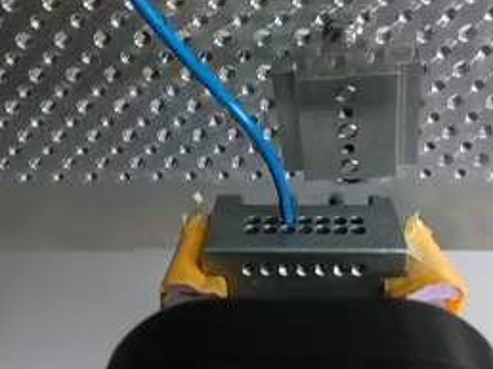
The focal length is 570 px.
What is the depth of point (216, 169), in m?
0.343
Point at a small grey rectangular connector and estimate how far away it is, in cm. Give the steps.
Position in the image: (329, 257)
Edge pixels: (205, 245), (404, 245)
Size in the image = 404 − 205 = 199 px
Real size ≈ 4.4 cm
Distance = focal length × real size / size in the image = 570 × 4.4 / 199 = 12.6 cm
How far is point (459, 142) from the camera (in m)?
0.325
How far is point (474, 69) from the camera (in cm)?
29.5
